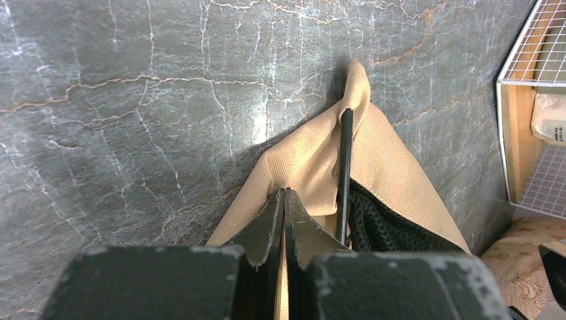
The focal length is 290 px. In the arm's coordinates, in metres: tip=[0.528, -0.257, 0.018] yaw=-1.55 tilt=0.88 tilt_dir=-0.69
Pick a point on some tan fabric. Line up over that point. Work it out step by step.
Tan fabric: pixel (512, 259)
Spot straight below the gripper: (277, 193)
Error right in the image ≈ 0.387 m
Error up in the image ≈ -0.183 m
Image right, in the arm's axes = (cos(yaw), sin(yaw)) = (cos(-1.55), sin(-1.55)) = (0.021, -1.000)
Image up, in the arm's axes = (-sin(yaw), cos(yaw)) = (1.000, 0.021)
Move = error right · image right + error up · image up = 0.387 · (0.021, -1.000) + (-0.183) · (1.000, 0.021) = (-0.175, -0.391) m
Target = tip + move = (0.528, -0.257) + (-0.175, -0.391) = (0.353, -0.648) m
Length of the move = √((-0.175)² + (-0.391)²) = 0.428 m
Lined up already (within 0.02 m)? 0.428 ≥ 0.02, so no
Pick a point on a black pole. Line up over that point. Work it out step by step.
Black pole: pixel (346, 120)
Spot straight below the gripper: (277, 193)
Error right in the image ≈ 0.037 m
Error up in the image ≈ 0.038 m
Image right, in the arm's axes = (cos(yaw), sin(yaw)) = (cos(-1.55), sin(-1.55)) = (0.021, -1.000)
Image up, in the arm's axes = (-sin(yaw), cos(yaw)) = (1.000, 0.021)
Move = error right · image right + error up · image up = 0.037 · (0.021, -1.000) + 0.038 · (1.000, 0.021) = (0.039, -0.036) m
Target = tip + move = (0.528, -0.257) + (0.039, -0.036) = (0.567, -0.293) m
Length of the move = √(0.039² + (-0.036)²) = 0.053 m
Lined up already (within 0.02 m)? 0.053 ≥ 0.02, so no
